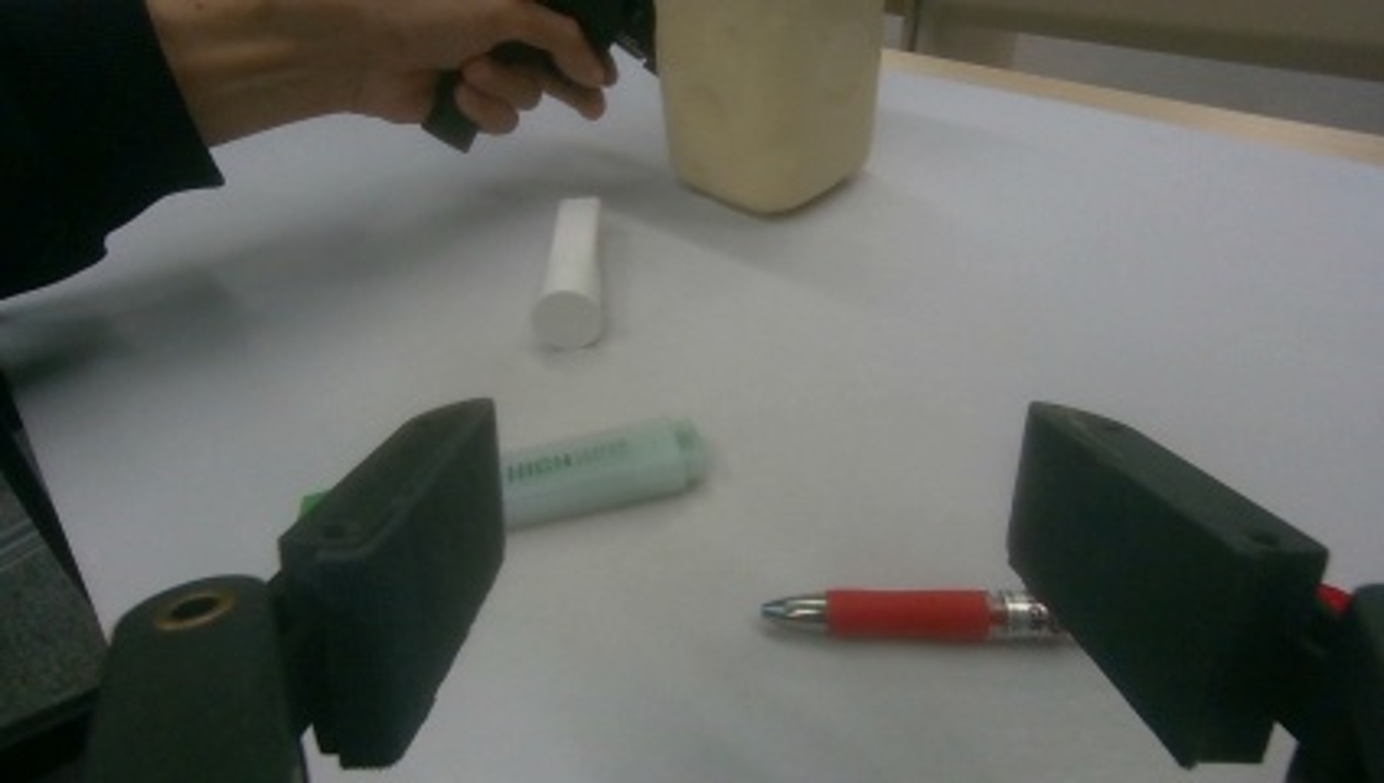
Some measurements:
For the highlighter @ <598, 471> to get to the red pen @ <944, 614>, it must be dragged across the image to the right.
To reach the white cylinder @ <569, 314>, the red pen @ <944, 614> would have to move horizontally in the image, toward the left.
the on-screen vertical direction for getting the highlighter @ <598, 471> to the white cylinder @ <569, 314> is up
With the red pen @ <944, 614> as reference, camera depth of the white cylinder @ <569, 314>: farther.
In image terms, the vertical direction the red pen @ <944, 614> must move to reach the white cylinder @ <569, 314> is up.
